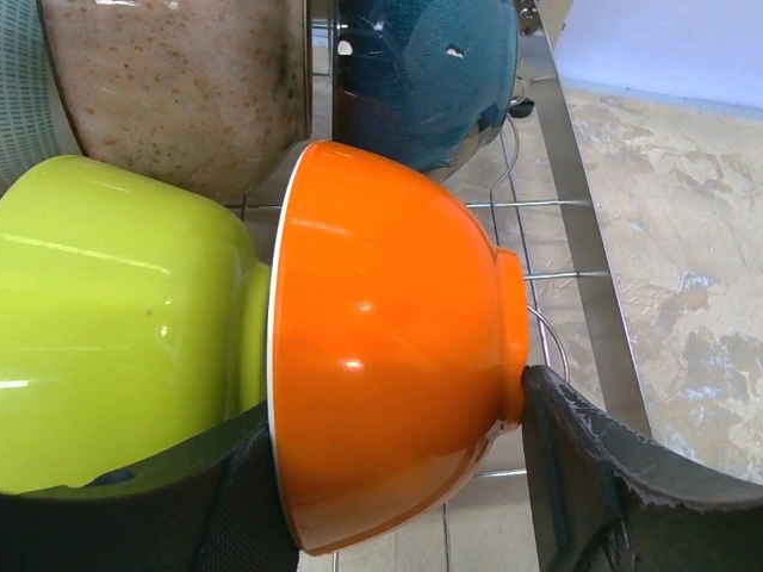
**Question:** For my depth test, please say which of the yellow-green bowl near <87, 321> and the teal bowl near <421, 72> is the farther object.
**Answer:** the teal bowl

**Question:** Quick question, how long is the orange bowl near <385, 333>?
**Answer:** 8.6 centimeters

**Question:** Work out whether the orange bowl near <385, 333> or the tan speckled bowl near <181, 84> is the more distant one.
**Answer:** the tan speckled bowl

